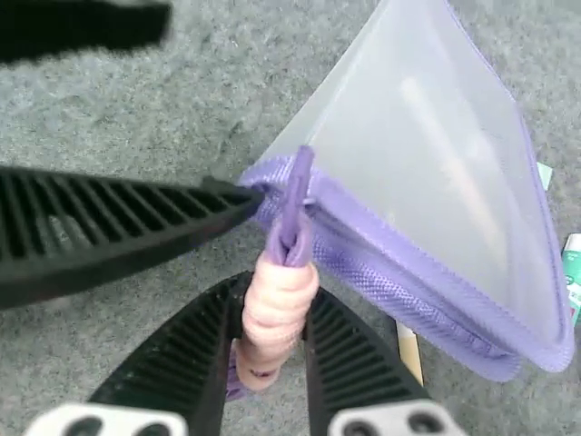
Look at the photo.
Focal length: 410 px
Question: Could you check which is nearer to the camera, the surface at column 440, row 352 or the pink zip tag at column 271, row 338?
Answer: the pink zip tag at column 271, row 338

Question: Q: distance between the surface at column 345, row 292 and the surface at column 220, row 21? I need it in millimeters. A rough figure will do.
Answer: ~192 millimeters

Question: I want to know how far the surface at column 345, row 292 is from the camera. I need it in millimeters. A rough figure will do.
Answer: ~249 millimeters

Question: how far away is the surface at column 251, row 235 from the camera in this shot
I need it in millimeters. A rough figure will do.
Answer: ~247 millimeters

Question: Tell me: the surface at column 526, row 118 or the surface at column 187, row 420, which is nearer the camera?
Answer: the surface at column 187, row 420

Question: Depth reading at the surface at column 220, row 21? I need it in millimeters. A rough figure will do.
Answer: ~269 millimeters

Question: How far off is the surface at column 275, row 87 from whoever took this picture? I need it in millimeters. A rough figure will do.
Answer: ~266 millimeters

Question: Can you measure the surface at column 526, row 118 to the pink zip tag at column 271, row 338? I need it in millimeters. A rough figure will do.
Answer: ~263 millimeters

